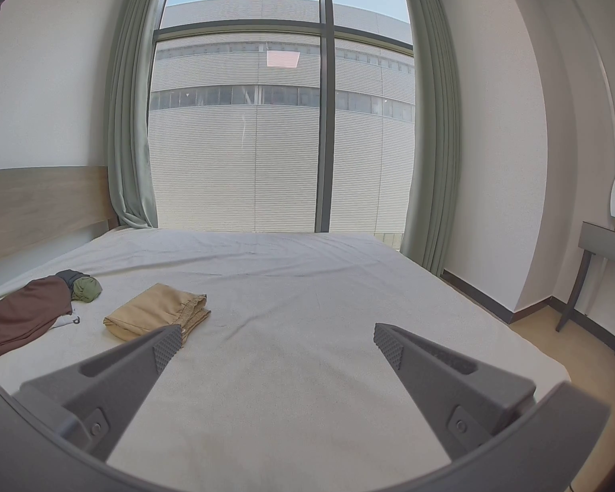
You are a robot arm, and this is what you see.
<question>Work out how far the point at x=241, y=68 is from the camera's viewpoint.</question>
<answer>1.19m from the camera.</answer>
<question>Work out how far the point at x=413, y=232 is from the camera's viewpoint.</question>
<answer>I'd estimate 1.57m.</answer>
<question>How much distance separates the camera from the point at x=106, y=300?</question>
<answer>I'd say 0.49m.</answer>
